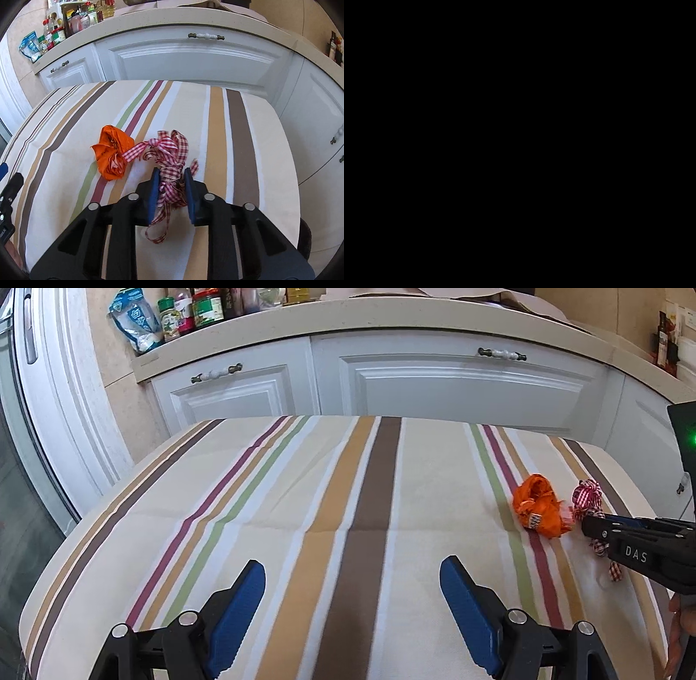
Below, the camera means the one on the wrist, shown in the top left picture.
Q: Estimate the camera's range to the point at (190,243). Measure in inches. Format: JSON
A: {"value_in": 3.4}
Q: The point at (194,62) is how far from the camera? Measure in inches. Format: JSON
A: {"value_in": 16.1}
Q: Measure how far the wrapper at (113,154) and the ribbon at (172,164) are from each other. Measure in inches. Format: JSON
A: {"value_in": 2.2}
